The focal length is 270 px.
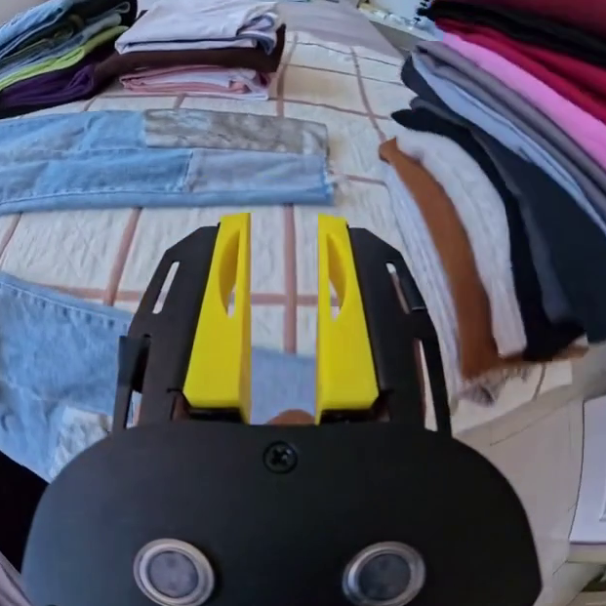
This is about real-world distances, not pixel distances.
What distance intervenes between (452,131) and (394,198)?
0.148 m

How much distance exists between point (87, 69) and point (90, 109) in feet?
0.297

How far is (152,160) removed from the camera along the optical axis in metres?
0.316

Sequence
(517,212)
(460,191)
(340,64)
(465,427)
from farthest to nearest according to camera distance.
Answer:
(340,64)
(465,427)
(460,191)
(517,212)

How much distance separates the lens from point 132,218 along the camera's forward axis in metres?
0.297

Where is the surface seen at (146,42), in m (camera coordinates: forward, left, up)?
(0.284, 0.278, 0.450)

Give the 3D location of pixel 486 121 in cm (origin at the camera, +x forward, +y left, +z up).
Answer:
(17.8, -17.1, 15.3)

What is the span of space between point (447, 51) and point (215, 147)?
13.37 inches

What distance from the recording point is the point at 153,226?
11.83 inches

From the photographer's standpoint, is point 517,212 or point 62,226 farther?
point 62,226

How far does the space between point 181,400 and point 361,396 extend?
0.146ft

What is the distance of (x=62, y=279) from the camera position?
250 millimetres

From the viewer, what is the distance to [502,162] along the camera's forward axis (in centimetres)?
18.5

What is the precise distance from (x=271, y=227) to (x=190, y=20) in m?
0.438

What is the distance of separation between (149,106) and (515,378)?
771mm

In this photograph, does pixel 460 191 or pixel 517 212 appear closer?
pixel 517 212

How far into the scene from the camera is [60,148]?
283mm

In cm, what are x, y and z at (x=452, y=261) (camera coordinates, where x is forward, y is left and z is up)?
(27.7, -16.7, 4.1)

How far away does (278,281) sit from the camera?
12.26 inches

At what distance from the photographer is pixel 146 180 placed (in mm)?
307

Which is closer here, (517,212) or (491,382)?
(517,212)

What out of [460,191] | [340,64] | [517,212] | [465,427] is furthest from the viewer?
[340,64]

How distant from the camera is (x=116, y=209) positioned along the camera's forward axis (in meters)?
0.295
